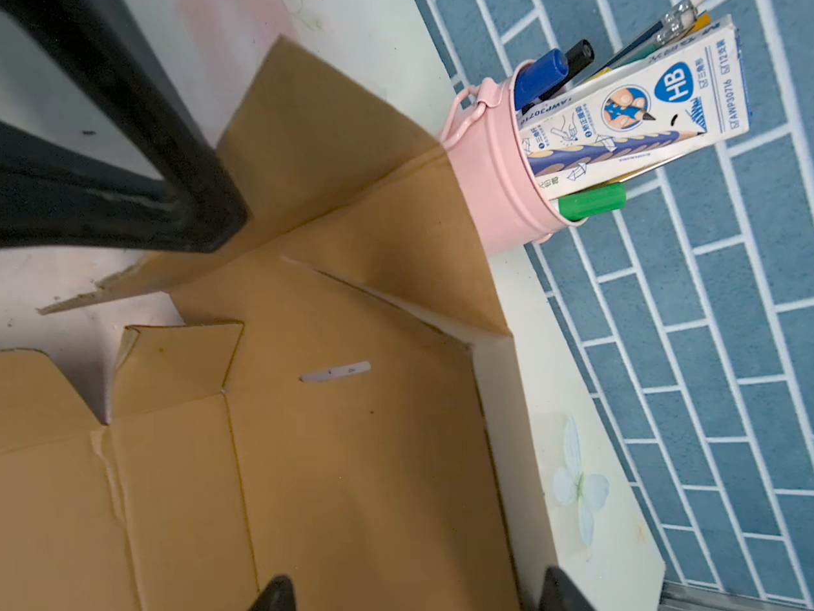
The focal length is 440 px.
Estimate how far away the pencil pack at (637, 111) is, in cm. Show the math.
Actual size ~ 5.3 cm
Edge pixels: (618, 68), (661, 163)
Size in pixels = sqrt((661 - 618)**2 + (163 - 68)**2) = 104 px
Depth = focal length * actual size / size in pixels = 440 * 5.3 / 104 = 22.4 cm
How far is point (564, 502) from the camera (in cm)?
42.6
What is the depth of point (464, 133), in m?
0.259
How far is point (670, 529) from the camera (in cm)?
54.3
